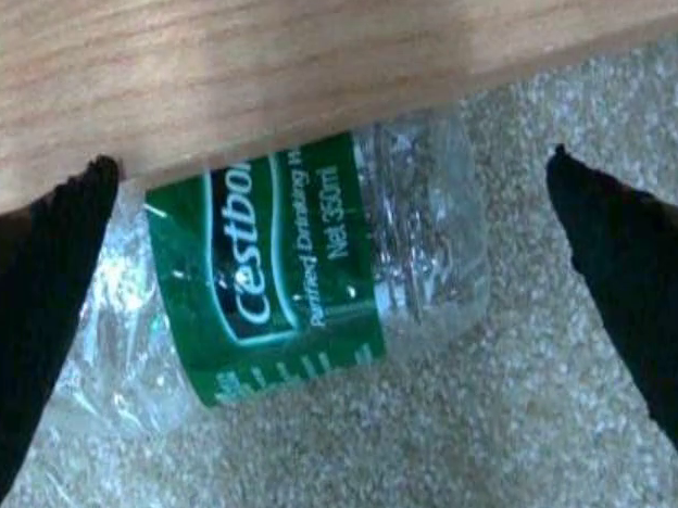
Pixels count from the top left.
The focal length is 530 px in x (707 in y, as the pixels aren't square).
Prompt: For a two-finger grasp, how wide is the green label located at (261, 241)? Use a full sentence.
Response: A gripper closing on the green label located at (261, 241) needs an opening of about 0.055 m.

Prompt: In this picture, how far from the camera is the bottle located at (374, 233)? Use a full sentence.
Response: Looking through the camera, the bottle located at (374, 233) is about 0.130 m away.

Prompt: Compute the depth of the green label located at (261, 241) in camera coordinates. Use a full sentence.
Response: The distance from the camera to the green label located at (261, 241) is 0.131 m.

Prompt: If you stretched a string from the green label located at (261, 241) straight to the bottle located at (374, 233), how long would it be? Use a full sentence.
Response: Measured point to point, the green label located at (261, 241) and the bottle located at (374, 233) are 0.028 m apart.

